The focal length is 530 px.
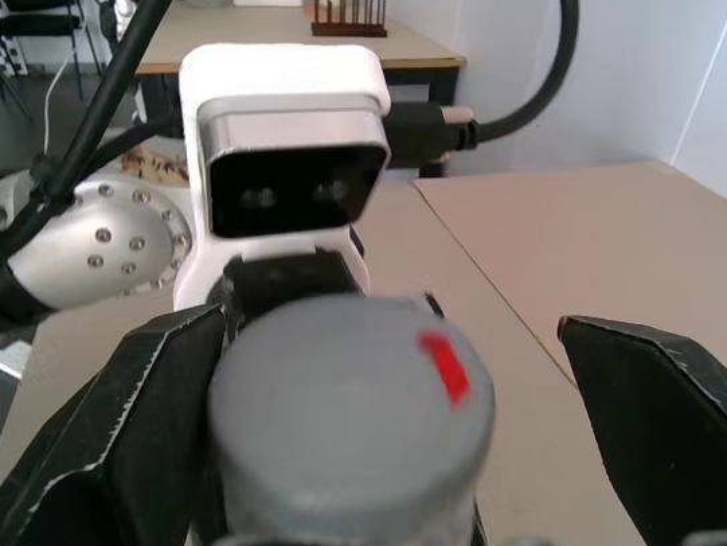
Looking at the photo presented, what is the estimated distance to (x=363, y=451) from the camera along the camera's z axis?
75mm

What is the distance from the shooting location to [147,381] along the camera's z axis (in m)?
0.07

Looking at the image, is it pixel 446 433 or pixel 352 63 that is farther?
pixel 352 63

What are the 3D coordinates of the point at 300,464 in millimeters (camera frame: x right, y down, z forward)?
(-9, 27, 74)

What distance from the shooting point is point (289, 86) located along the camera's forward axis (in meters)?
0.11

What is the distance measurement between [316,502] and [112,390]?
3.0 centimetres

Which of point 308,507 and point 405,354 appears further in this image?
point 405,354

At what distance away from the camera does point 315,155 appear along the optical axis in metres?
0.11

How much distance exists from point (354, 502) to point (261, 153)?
7.0cm

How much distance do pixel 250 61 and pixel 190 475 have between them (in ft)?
0.28

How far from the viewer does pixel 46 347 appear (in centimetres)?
38.9

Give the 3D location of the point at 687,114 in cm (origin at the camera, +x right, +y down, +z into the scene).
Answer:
(42.9, -20.9, 70.1)

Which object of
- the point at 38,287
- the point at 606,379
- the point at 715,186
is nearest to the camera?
the point at 606,379

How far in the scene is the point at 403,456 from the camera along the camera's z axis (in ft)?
0.25

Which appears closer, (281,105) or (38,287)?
(281,105)

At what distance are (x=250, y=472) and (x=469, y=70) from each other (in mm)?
1165

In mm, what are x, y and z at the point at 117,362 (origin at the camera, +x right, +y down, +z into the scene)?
(-32, 12, 69)

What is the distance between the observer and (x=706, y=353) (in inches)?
2.87

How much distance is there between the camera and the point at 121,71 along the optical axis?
0.12 m

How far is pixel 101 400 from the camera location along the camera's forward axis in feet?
0.21

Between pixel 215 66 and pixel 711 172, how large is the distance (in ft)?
2.44

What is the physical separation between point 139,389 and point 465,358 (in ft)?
0.17

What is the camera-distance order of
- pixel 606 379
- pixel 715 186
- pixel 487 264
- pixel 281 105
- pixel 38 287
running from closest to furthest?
pixel 606 379
pixel 281 105
pixel 38 287
pixel 487 264
pixel 715 186
